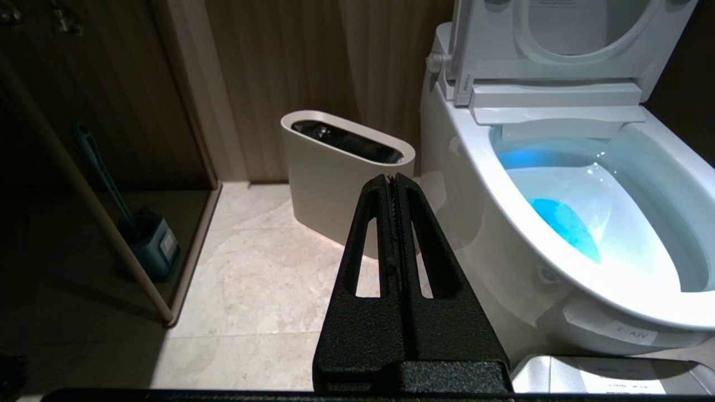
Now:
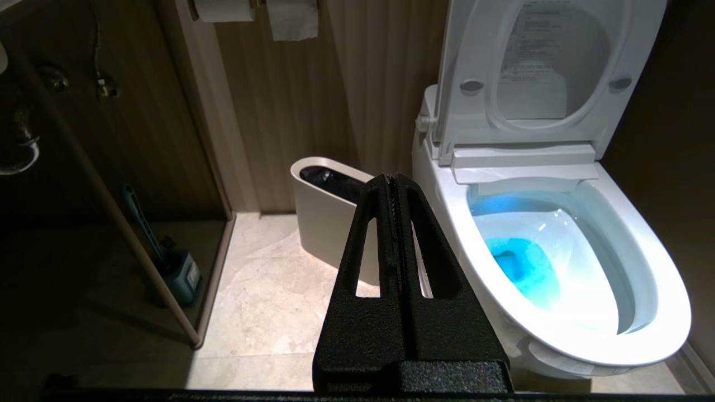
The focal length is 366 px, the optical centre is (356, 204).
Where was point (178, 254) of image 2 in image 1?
[151, 220]
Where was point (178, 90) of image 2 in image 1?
[150, 26]
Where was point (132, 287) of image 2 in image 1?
[101, 260]
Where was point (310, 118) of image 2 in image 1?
[304, 66]
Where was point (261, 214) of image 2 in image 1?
[250, 184]
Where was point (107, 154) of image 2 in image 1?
[73, 108]
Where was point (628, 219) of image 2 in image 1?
[687, 162]
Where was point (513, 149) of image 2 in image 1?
[543, 86]
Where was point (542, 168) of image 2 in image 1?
[577, 110]
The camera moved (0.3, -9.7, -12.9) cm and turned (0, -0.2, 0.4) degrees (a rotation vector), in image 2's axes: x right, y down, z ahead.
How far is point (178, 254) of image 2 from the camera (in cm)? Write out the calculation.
Match in image 1: (151, 220)
Lens distortion: small
Without the rotation = (151, 220) rotated by (0, 0.2, -0.4) degrees = (153, 221)
Shift in y = 221 − 254 = -33 px
Pixels from centre = 221 − 204 = 17 px
Depth = (focal length × move down − pixels from centre × move ahead) ÷ shift = (366 × (-9.7) − 17 × (-12.9)) ÷ (-33) = (-3550.2 − (-219.3)) ÷ (-33) = -3330.9 ÷ (-33) = 100.9 cm
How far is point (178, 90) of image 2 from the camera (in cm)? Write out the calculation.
Match in image 1: (150, 26)
Lens distortion: small
Without the rotation = (150, 26) rotated by (0, 0.2, -0.4) degrees = (150, 28)
Shift in y = 28 − 90 = -62 px
Pixels from centre = 28 − 204 = -176 px
Depth = (focal length × move down − pixels from centre × move ahead) ÷ shift = (366 × (-9.7) − (-176) × (-12.9)) ÷ (-62) = (-3550.2 − 2270.4) ÷ (-62) = -5820.6 ÷ (-62) = 93.9 cm
